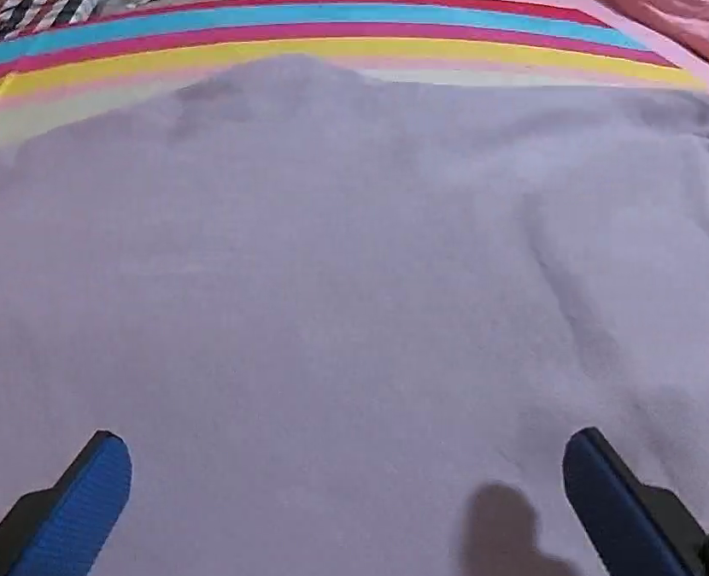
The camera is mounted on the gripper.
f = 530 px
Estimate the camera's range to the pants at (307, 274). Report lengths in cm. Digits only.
17.6
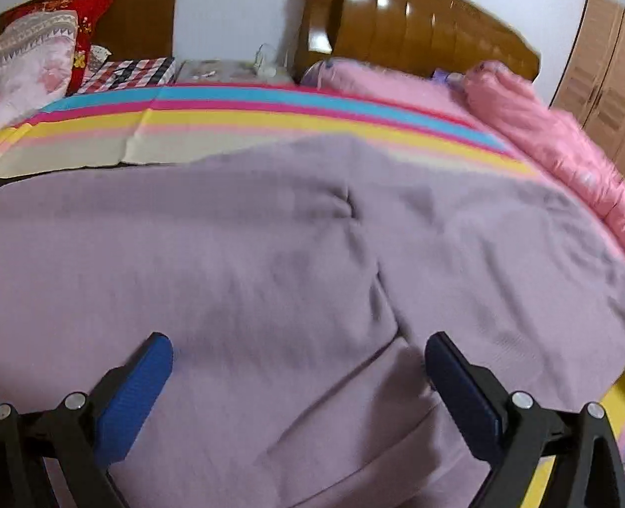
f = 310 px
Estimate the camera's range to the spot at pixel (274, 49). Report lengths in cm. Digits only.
122.0
